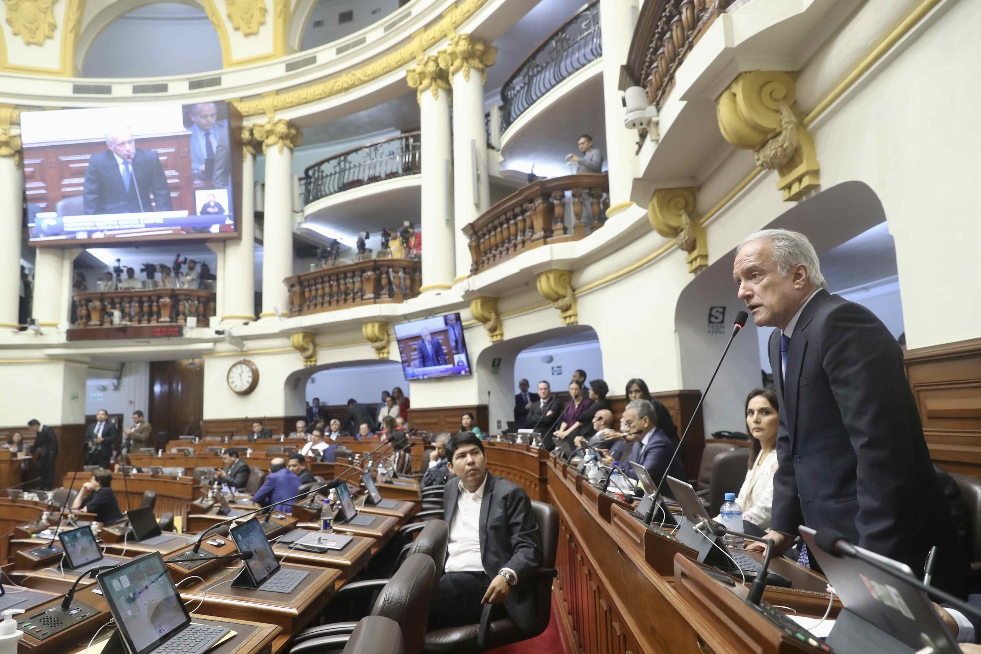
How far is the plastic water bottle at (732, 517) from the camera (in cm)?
203.7
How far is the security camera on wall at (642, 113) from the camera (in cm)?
378.7
